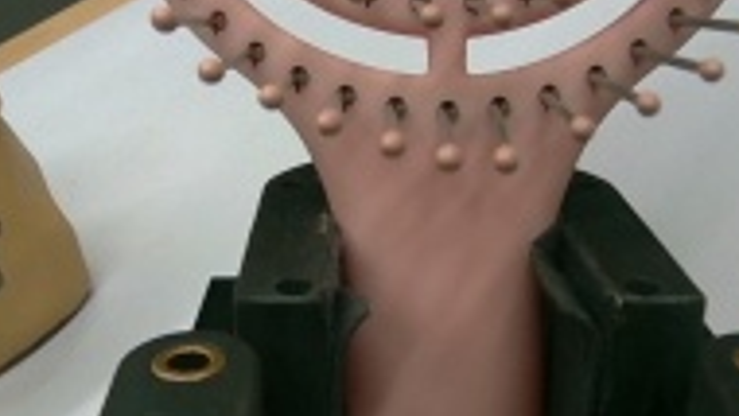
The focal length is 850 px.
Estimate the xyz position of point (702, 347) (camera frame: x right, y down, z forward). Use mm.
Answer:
(31, 13, 78)

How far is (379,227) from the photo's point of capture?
9.3cm

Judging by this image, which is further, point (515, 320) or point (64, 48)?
point (64, 48)

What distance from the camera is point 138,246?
0.875ft

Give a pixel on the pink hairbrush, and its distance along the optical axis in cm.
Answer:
(449, 95), 9.0 cm

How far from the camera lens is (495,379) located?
3.57 inches

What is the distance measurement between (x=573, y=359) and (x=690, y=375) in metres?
0.011

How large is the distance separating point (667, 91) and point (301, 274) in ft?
0.706

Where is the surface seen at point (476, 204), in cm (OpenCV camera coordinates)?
(1.1, 0.0, 9.1)

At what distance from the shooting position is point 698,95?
0.261 metres

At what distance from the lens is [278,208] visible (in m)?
0.097

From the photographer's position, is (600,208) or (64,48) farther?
(64,48)

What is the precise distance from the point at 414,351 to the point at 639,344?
0.081ft

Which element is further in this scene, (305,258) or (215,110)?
(215,110)

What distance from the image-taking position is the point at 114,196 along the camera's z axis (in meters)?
0.295

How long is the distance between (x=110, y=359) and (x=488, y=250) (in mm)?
163

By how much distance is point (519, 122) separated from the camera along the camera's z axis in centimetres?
9.0

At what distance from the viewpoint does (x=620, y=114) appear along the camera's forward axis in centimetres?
26.3
